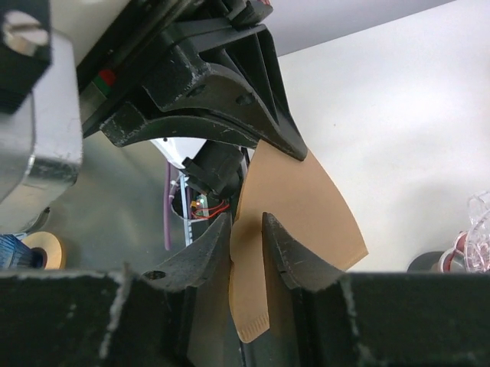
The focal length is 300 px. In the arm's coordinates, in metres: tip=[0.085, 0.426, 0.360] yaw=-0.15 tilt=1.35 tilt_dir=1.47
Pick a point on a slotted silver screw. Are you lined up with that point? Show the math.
Slotted silver screw: at (19, 30)
Spot straight below the gripper: (245, 219)
Gap right in the image ≈ -0.013 m
Gap up in the image ≈ -0.005 m (measured in the arm's xy plane; from this camera angle, the point appears above the landing spot)
Image right, in the arm's axes = (cos(yaw), sin(yaw)) = (cos(-0.15), sin(-0.15)) = (0.989, -0.149)
Image up, in the arm's axes = (-sin(yaw), cos(yaw)) = (0.149, 0.989)
Move = gap right · image right + gap up · image up = -0.013 · (0.989, -0.149) + (-0.005) · (0.149, 0.989) = (-0.014, -0.003) m
Goal = tip + move = (0.085, 0.426) + (-0.014, -0.003) = (0.071, 0.423) m
Length of the move = √((-0.014)² + (-0.003)²) = 0.014 m
Lined up (within 0.02 m)? 0.014 < 0.02, so yes
